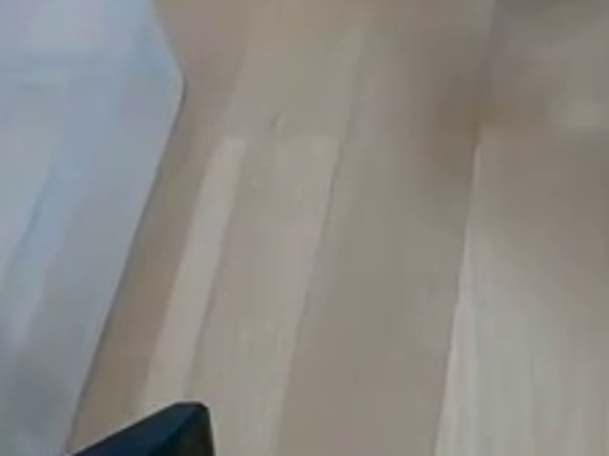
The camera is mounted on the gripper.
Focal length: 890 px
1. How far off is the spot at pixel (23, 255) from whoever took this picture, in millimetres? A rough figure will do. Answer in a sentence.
Looking through the camera, the spot at pixel (23, 255) is about 319 millimetres away.
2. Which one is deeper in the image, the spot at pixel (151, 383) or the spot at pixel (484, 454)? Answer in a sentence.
Of the spot at pixel (484, 454) and the spot at pixel (151, 383), the more remote from the camera is the spot at pixel (151, 383).
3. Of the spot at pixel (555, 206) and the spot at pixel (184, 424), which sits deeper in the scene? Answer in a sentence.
Of the spot at pixel (555, 206) and the spot at pixel (184, 424), the one with the larger depth is the spot at pixel (555, 206).
